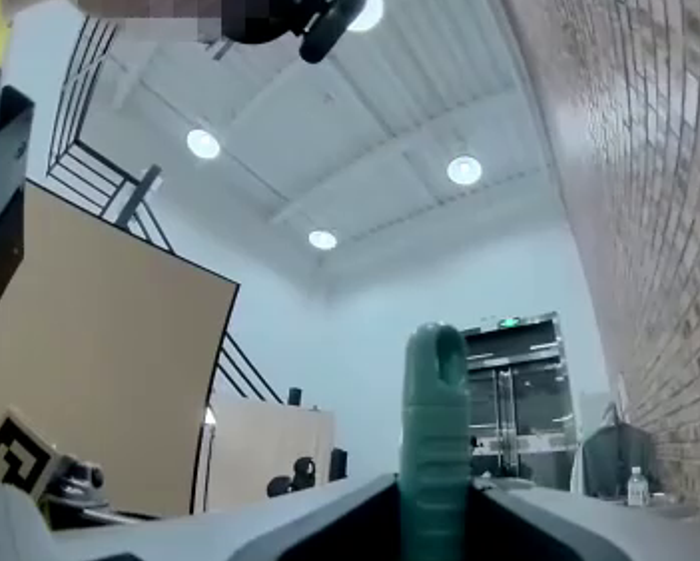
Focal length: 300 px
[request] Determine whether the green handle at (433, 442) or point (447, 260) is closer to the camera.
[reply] green handle at (433, 442)
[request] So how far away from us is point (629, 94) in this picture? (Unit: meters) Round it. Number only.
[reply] 0.56
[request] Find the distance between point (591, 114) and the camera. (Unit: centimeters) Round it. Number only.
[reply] 102
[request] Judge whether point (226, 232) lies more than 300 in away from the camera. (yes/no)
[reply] no
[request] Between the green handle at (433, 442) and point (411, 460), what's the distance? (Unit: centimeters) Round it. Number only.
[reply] 1
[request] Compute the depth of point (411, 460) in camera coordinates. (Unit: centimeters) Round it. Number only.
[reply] 8
